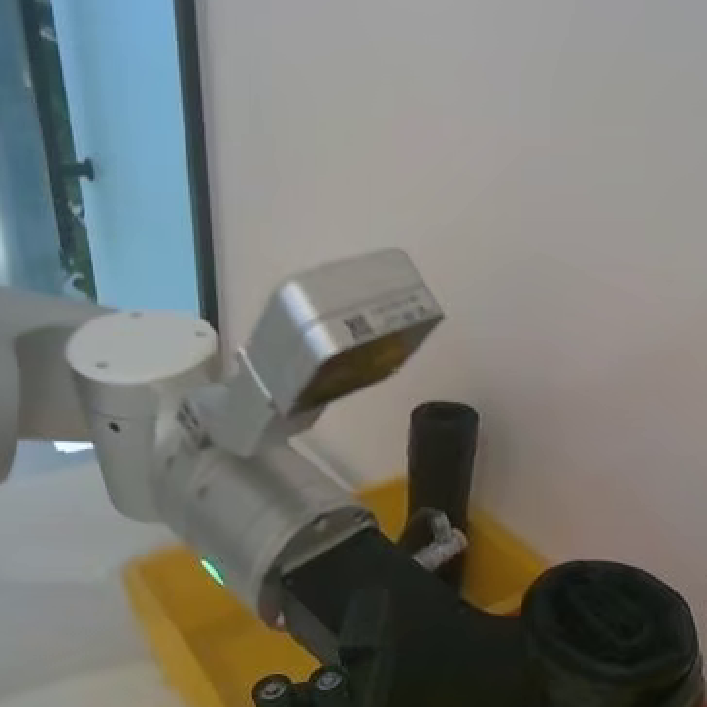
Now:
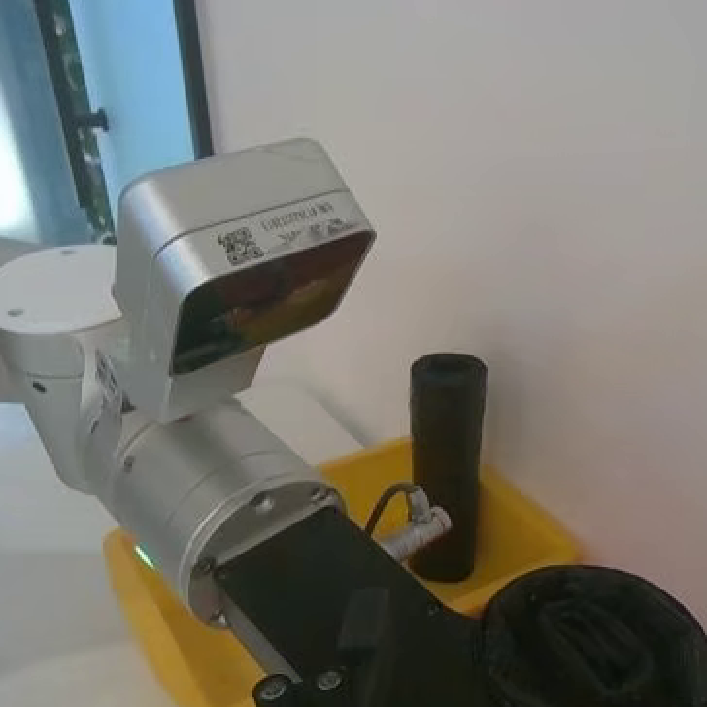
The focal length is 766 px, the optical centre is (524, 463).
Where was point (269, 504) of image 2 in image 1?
[324, 524]
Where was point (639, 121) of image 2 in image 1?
[619, 207]
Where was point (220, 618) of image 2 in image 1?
[279, 620]
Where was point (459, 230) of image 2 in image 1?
[453, 290]
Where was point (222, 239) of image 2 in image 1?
[346, 322]
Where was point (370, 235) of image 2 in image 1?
[441, 317]
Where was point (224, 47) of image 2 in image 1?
[227, 114]
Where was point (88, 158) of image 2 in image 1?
[71, 206]
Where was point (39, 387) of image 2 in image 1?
[114, 427]
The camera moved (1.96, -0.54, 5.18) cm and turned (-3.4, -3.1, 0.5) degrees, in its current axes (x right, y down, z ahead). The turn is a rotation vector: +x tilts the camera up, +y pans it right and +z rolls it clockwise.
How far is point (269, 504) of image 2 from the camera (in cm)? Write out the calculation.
Match in image 1: (324, 524)
Lens distortion: small
With the camera's turn undone = (324, 524) rotated by (3.4, 3.1, -0.5) degrees = (369, 479)
Shift in x = 369 - 269 = 100 px
Pixels from centre = 369 - 524 = -155 px
Depth = (focal length × move right - pixels from centre × move ahead) / shift = (766 × 1.96 - (-155) × 5.18) / 100 = (1501.36 - (-802.9)) / 100 = 2304.26 / 100 = 23.0 cm
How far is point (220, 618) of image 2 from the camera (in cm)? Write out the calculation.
Match in image 1: (279, 620)
Lens distortion: small
With the camera's turn undone = (279, 620) rotated by (3.4, 3.1, -0.5) degrees = (327, 573)
Shift in x = 327 - 220 = 107 px
Pixels from centre = 327 - 524 = -197 px
Depth = (focal length × move right - pixels from centre × move ahead) / shift = (766 × 1.96 - (-197) × 5.18) / 107 = (1501.36 - (-1020.46)) / 107 = 2521.82 / 107 = 23.6 cm
